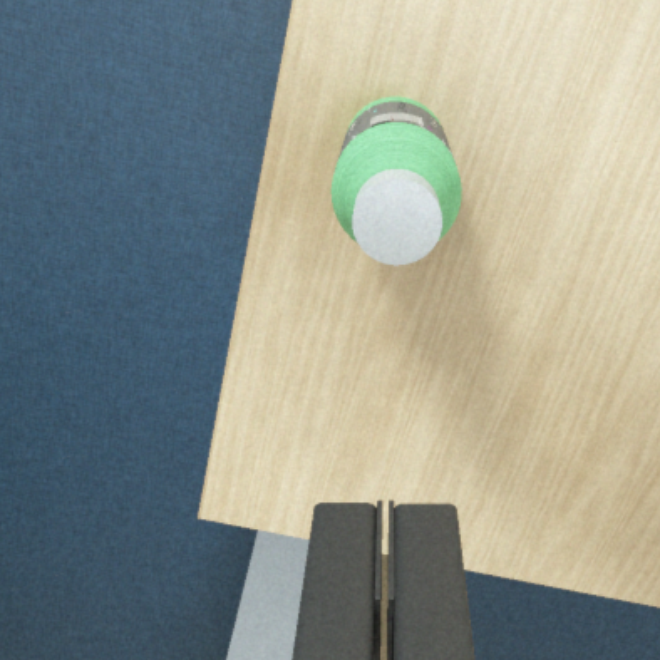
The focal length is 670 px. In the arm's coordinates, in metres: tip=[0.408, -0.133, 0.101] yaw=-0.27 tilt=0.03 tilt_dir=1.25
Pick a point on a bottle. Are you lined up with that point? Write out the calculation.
Bottle: at (396, 181)
Where the gripper would land: (388, 250)
Offset right in the image ≈ 0.002 m
Offset up in the image ≈ 0.032 m
Image right, in the arm's axes = (cos(yaw), sin(yaw)) = (cos(-0.27), sin(-0.27)) = (0.964, -0.267)
Image up, in the arm's axes = (-sin(yaw), cos(yaw)) = (0.267, 0.964)
Move = offset right * image right + offset up * image up = 0.002 * (0.964, -0.267) + 0.032 * (0.267, 0.964) = (0.010, 0.030) m
Target = tip + move = (0.408, -0.133) + (0.010, 0.030) = (0.418, -0.103) m
Distance to move = sqrt(0.010^2 + 0.030^2) = 0.032 m
Lined up (within 0.02 m)? 0.032 >= 0.02, so no
